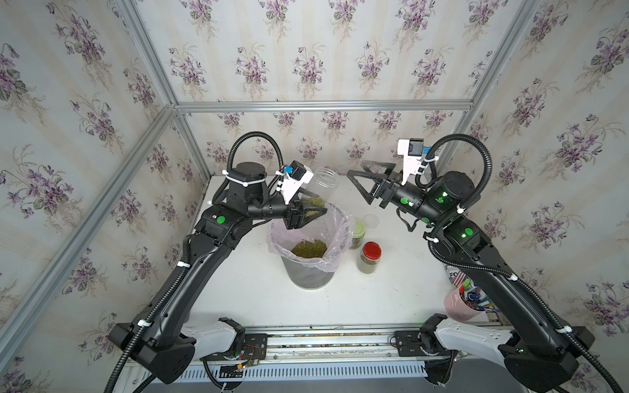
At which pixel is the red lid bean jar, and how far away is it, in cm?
(371, 252), 82.3 cm
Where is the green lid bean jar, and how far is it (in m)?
(359, 232), 0.895 m
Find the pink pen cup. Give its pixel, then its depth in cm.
(454, 306), 76.0 cm
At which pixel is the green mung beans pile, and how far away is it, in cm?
(314, 248), 92.5 cm
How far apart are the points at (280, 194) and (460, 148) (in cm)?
94.7
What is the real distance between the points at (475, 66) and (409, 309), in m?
0.915
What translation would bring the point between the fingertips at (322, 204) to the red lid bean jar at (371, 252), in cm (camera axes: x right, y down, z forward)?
17.3, 17.3, 22.2
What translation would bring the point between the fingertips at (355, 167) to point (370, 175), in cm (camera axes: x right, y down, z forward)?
1.7, 2.5, -6.5
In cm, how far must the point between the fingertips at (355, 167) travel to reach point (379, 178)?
9.0
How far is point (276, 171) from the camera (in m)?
0.494
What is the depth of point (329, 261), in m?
0.648
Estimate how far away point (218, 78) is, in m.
0.905
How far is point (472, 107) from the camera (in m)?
0.970
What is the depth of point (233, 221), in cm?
44.1
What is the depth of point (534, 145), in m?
0.742
